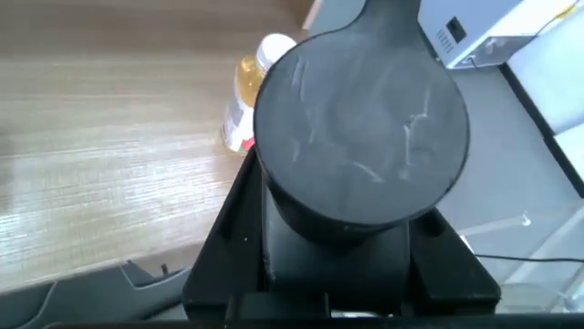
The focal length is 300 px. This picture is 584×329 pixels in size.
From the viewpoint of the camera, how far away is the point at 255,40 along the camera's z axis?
524 mm

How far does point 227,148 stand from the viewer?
0.432 metres

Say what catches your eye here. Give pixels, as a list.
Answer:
- labelled yellow bottle [245,100]

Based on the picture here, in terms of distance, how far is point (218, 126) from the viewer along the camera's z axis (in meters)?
0.441
